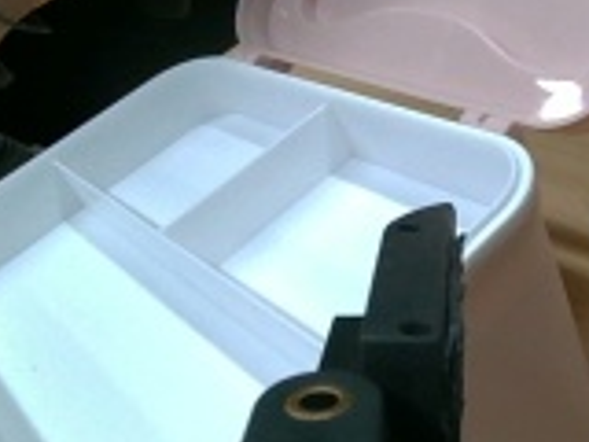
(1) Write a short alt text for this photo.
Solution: Gripper over an open divided box
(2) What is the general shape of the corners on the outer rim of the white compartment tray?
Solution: Rounded
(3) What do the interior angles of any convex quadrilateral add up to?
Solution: They add up to 360 degrees.
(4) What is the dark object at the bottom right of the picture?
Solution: It is a black gripper finger, part of the robot or hand-held gripper.
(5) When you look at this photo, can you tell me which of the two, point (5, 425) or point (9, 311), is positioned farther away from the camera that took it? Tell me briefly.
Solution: The farther one is point (9, 311).
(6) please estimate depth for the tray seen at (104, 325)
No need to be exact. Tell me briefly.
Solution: I'd estimate 29 cm.
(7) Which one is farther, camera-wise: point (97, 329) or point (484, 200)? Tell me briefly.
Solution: Point (97, 329) is deeper.
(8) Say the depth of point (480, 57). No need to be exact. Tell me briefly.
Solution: The depth is 28 cm.
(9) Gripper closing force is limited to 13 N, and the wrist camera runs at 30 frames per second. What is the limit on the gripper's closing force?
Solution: 13 N
